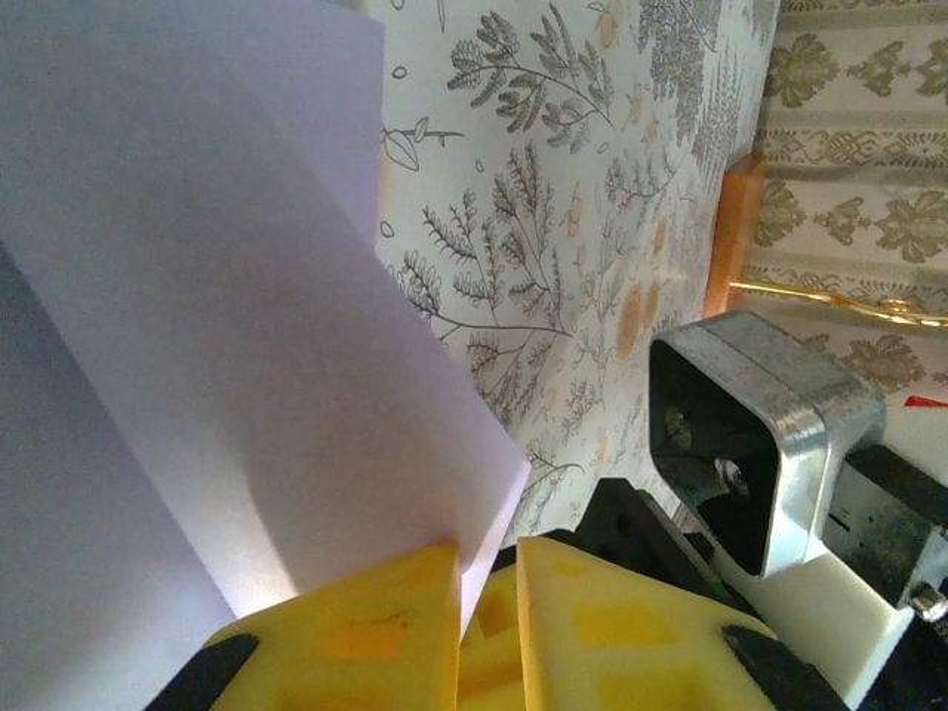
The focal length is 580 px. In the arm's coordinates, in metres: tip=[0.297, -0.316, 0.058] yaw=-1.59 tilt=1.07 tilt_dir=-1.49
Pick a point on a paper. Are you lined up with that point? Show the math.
Paper: at (277, 311)
Spot straight below the gripper: (431, 545)
Gap right in the picture ≈ -0.006 m
Gap up in the picture ≈ 0.040 m
Picture right, in the arm's axes = (cos(yaw), sin(yaw)) = (cos(-1.59), sin(-1.59)) = (-0.019, -1.000)
Picture up, in the arm's axes = (-sin(yaw), cos(yaw)) = (1.000, -0.019)
Move = gap right × picture right + gap up × picture up = -0.006 × (-0.019, -1.000) + 0.040 × (1.000, -0.019) = (0.040, 0.005) m
Target = tip + move = (0.297, -0.316) + (0.040, 0.005) = (0.337, -0.311) m
Length of the move = √(0.040² + 0.005²) = 0.040 m
Lined up (within 0.02 m)? 0.040 ≥ 0.02, so no
